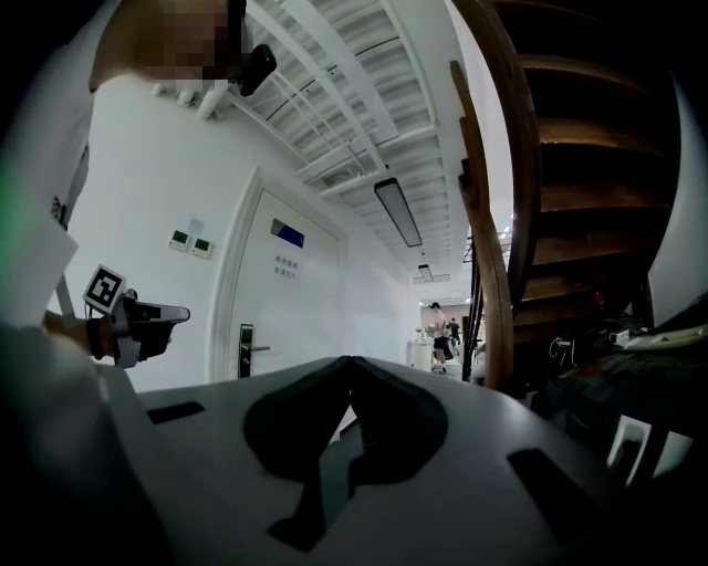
which is nearer, pixel (241, 195) or pixel (342, 265)
Answer in a sentence. That's pixel (241, 195).
Which is closer: pixel (393, 154), pixel (357, 211)? Answer in a sentence. Pixel (393, 154) is closer.
Would you say pixel (370, 261) sits under 500 cm away from the camera? Return a boolean. true
Check if pixel (330, 234) is closer to camera than pixel (465, 149). Return a boolean. false
